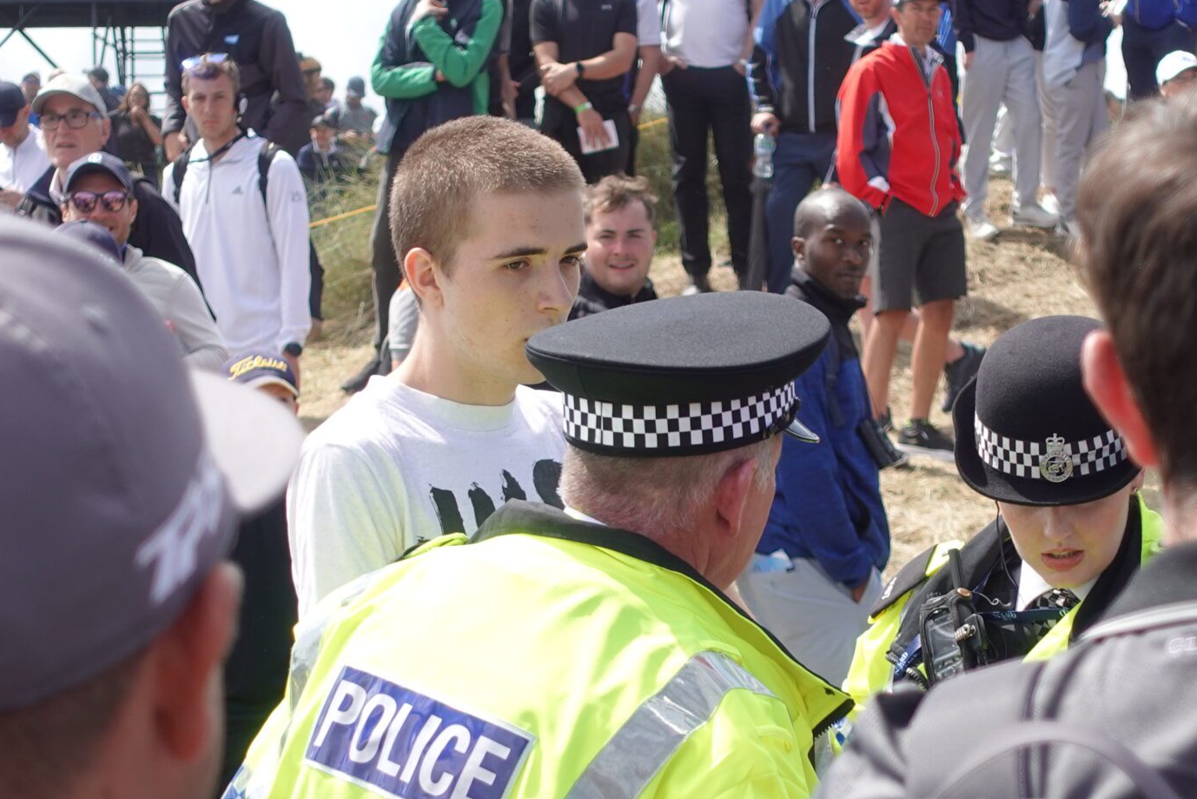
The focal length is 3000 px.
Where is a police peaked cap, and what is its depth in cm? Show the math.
Position in the image: (681, 372)
Edge pixels: (552, 386), (823, 348)
Apparent size = √((823 - 552)² + (386 - 348)²) = 274 px
Physical size ≈ 25.3 cm
Distance = focal length · physical size / apparent size = 3000 · 25.3 / 274 = 277.0 cm
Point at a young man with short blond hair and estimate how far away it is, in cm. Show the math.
Position in the image: (452, 366)
Edge pixels: (305, 610), (532, 130)
Apparent size = √((532 - 305)² + (610 - 130)²) = 531 px
Physical size ≈ 64.4 cm
Distance = focal length · physical size / apparent size = 3000 · 64.4 / 531 = 363.8 cm
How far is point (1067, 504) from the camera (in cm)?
331.7
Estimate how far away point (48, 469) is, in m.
1.70
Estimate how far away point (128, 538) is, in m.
1.73
